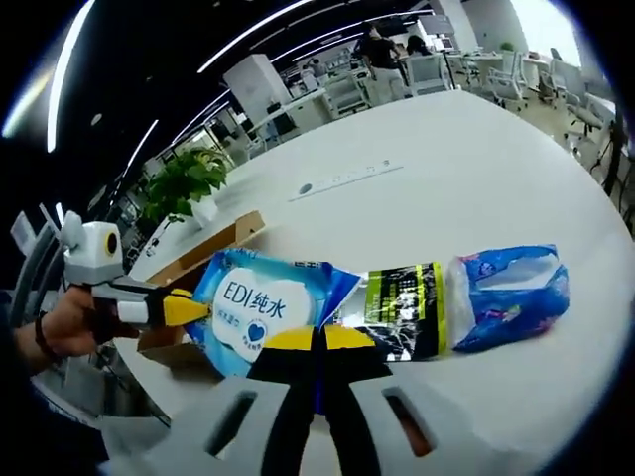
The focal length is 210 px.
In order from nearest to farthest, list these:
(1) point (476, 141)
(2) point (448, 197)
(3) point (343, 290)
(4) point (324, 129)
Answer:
1. (3) point (343, 290)
2. (2) point (448, 197)
3. (1) point (476, 141)
4. (4) point (324, 129)

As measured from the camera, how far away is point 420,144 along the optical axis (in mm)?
434

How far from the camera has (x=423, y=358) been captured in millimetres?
166

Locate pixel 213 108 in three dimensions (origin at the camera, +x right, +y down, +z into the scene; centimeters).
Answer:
(-294.3, -354.3, 456.6)

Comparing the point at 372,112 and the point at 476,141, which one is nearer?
the point at 476,141

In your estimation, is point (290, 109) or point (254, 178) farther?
point (290, 109)

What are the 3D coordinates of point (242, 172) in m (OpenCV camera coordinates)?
(-0.390, -0.321, 0.995)

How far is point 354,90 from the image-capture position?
2336 mm

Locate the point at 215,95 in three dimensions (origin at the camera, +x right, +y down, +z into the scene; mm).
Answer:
(-2863, -3874, 4369)

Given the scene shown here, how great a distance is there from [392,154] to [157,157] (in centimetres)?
672.2

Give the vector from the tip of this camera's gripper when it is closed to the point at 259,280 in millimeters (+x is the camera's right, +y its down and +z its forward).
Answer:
(-60, -18, 37)

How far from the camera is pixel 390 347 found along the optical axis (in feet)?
0.625

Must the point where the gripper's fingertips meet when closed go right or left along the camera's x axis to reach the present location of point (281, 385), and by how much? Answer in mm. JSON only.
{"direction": "left", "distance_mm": 24}

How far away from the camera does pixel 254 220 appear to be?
1.312ft

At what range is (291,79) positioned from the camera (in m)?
4.544

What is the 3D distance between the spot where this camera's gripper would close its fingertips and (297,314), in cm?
2.6

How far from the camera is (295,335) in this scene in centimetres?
9.6

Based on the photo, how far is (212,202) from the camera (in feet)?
2.421

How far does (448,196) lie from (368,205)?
0.478 feet

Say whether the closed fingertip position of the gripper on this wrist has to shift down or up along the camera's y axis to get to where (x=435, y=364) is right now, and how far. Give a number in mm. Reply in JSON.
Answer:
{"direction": "down", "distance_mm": 76}

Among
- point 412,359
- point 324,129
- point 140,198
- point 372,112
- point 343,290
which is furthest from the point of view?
point 140,198

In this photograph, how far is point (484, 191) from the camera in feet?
0.845

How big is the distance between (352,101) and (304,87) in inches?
104.52

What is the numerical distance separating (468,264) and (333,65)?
6.589 metres

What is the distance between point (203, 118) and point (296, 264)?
647.4 centimetres

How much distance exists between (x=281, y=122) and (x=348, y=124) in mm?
3802

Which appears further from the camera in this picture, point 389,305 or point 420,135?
point 420,135
